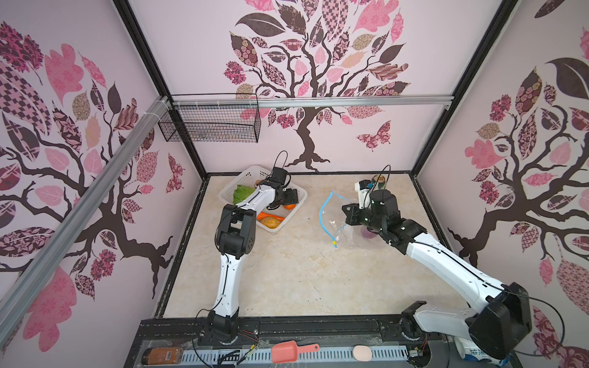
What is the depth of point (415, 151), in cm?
120.3
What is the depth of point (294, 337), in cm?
75.1
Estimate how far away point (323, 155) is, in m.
1.213
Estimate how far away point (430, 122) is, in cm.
106.6
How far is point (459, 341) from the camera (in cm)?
69.9
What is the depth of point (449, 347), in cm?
71.6
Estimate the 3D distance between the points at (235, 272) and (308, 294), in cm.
34.3
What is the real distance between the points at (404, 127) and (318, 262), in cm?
77.2
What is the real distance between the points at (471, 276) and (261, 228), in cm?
68.4
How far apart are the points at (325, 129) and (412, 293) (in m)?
0.789
